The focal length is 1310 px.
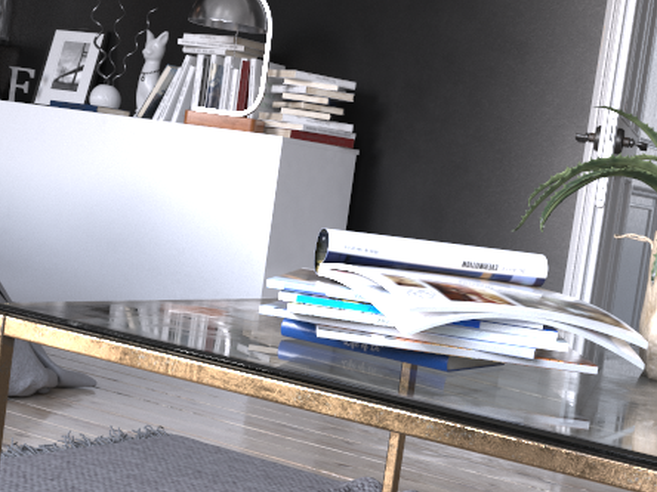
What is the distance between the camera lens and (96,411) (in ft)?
12.5

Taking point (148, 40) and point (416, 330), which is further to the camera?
point (148, 40)

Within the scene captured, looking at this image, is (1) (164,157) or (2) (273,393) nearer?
(2) (273,393)

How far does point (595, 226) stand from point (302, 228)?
1525 mm

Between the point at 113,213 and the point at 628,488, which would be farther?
the point at 113,213

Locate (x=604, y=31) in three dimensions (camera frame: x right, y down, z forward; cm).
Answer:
(104, -81, 493)

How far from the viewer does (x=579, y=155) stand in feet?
16.4

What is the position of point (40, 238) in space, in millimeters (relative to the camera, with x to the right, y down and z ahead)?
(-1201, -29, 5527)

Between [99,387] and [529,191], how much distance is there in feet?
6.19

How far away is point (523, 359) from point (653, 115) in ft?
13.0

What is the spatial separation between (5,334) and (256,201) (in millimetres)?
3413

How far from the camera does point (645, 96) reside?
16.3ft

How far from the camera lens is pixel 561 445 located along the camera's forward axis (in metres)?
1.20

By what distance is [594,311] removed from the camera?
157 cm

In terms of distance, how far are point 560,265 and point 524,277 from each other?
11.0 ft

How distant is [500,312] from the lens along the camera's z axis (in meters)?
1.44

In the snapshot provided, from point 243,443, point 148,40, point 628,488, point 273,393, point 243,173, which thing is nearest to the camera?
point 628,488

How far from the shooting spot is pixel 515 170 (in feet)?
16.8

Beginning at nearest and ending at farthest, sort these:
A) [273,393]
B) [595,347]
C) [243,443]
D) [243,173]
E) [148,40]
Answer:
[273,393] < [595,347] < [243,443] < [243,173] < [148,40]

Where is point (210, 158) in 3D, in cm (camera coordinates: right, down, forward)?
(-45, -34, 508)

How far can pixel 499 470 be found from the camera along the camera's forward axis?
3727mm

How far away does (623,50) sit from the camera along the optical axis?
3855 millimetres

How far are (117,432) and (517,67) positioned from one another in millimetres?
2376
